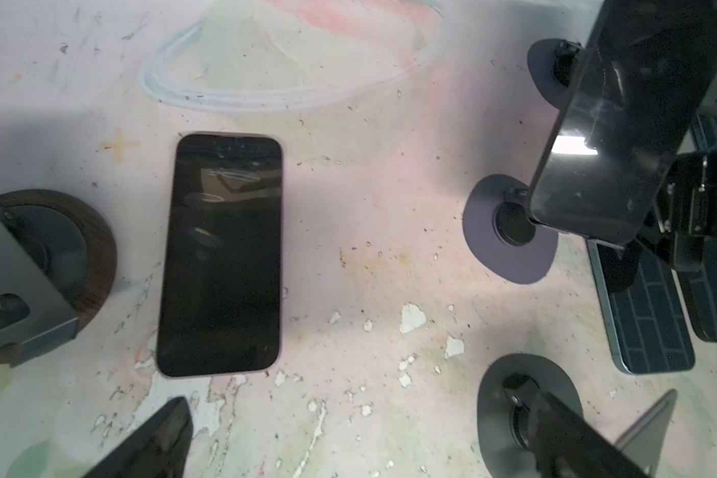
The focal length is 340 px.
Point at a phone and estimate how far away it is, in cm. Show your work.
Pixel: (220, 302)
Edge pixels: (165, 254), (280, 258)
Apparent size = √((280 − 165)² + (258 − 254)²) = 115 px
Real size ≈ 7.1 cm
Depth = focal length × real size ÷ apparent size = 340 × 7.1 ÷ 115 = 21.0 cm
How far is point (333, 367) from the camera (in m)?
0.23
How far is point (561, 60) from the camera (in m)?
0.35
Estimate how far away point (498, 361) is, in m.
0.25
